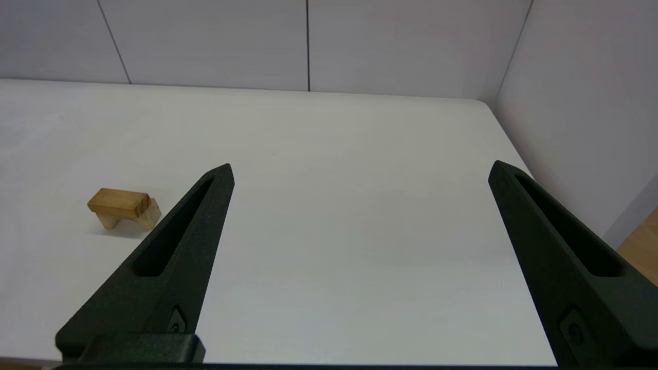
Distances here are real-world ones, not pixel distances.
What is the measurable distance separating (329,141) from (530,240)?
0.471 meters

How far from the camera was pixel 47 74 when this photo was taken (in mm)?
709

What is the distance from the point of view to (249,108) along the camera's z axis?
0.642 m

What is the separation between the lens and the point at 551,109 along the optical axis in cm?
50.4

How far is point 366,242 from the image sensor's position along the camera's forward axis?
38.5cm

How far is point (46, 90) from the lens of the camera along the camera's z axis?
692 millimetres

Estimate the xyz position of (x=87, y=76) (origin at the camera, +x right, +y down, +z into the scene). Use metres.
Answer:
(-0.520, -0.237, 0.706)

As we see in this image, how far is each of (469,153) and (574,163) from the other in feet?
0.459

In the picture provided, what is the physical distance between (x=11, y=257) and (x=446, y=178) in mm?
541

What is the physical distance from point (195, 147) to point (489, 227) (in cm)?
44.8

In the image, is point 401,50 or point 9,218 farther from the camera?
point 401,50

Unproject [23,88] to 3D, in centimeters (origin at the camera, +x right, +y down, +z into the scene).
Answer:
(-64.7, -20.9, 69.9)

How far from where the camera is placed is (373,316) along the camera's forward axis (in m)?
0.315

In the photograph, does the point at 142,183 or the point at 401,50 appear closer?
the point at 142,183

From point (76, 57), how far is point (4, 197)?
15.10 inches

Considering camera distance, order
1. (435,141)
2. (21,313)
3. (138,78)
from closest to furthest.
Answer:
(21,313)
(435,141)
(138,78)

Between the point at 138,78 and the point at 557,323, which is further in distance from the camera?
the point at 138,78

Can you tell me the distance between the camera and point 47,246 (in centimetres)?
37.3

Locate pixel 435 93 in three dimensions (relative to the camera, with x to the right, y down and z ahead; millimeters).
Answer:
(219, -195, 690)

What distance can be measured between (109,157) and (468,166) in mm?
554

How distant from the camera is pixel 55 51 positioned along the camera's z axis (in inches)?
26.55

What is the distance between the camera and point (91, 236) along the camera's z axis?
38.6 cm

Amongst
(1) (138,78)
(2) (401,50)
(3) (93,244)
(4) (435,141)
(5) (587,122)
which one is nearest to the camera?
(3) (93,244)
